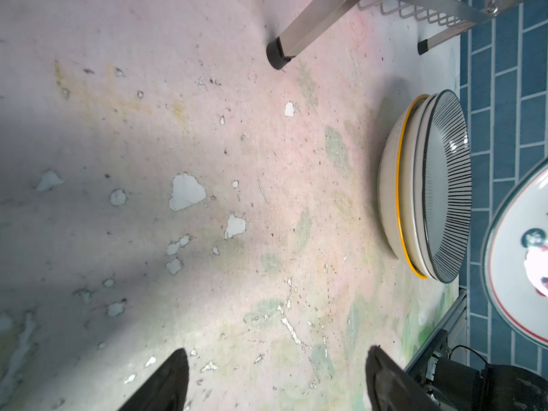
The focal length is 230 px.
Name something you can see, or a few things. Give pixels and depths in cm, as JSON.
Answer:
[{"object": "yellow-rimmed plate", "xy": [391, 178], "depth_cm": 22.3}, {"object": "black-striped plate", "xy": [446, 185], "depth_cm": 33.0}]

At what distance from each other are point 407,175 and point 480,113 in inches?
20.23

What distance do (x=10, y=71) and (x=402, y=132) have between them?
258mm

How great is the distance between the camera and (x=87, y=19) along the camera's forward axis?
0.332ft

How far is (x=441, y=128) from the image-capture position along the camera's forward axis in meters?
0.291

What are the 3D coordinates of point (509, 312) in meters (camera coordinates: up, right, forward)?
(-0.126, 0.297, 0.278)

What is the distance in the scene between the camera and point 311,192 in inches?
7.49

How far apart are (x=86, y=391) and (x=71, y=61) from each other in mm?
128

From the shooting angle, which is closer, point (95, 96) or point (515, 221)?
point (95, 96)

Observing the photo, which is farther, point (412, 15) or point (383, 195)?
point (412, 15)

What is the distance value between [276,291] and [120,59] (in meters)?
0.151

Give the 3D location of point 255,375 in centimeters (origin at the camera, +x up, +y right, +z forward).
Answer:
(-10.9, -1.3, 15.2)

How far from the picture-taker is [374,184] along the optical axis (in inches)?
10.19

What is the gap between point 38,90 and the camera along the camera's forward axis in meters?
0.091

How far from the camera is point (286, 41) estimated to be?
151 mm

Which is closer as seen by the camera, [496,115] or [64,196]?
[64,196]

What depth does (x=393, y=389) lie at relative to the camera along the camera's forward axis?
73 mm

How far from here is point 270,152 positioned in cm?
16.3
